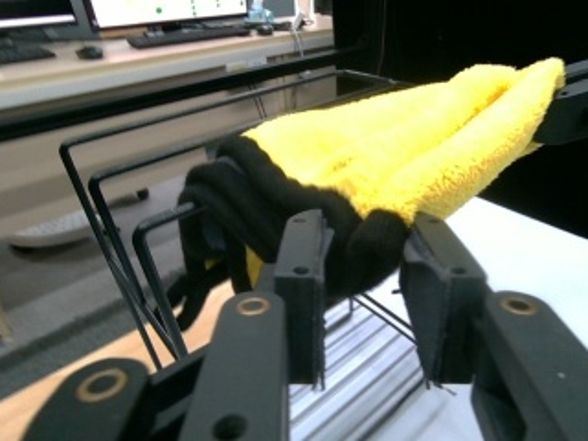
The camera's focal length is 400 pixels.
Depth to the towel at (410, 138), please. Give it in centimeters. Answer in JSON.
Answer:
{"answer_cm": 13.5}
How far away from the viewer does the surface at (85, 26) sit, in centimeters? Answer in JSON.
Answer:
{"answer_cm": 148.9}
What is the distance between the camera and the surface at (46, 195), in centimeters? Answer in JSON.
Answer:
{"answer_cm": 126.2}
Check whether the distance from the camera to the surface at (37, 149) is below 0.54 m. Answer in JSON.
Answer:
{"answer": false}
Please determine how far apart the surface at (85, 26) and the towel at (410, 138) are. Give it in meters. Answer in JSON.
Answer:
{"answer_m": 1.707}
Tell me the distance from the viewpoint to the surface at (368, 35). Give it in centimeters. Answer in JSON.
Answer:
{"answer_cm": 134.7}
